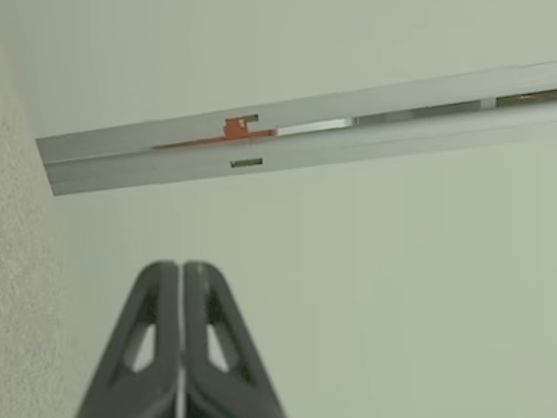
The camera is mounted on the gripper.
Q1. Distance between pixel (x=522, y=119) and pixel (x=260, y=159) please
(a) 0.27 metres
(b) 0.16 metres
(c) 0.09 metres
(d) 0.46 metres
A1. a

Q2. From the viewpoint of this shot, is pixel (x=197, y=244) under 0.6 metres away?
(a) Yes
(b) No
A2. b

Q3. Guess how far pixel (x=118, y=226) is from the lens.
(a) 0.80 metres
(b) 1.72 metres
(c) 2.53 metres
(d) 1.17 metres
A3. a

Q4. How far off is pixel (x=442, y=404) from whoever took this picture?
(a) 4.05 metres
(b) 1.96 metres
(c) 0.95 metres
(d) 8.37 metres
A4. c

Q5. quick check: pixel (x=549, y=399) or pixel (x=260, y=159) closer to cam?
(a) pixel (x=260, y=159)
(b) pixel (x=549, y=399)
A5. a

